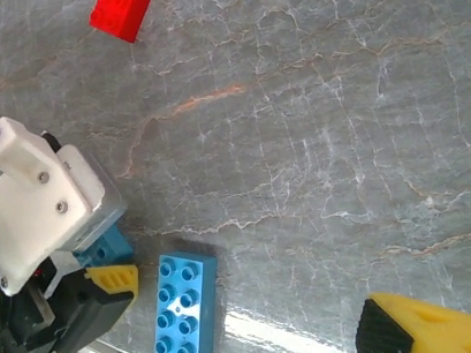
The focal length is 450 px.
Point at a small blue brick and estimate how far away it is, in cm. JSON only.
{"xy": [185, 294], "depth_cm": 27.0}
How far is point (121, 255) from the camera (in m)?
0.310
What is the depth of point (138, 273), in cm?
30.9
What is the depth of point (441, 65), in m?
0.229
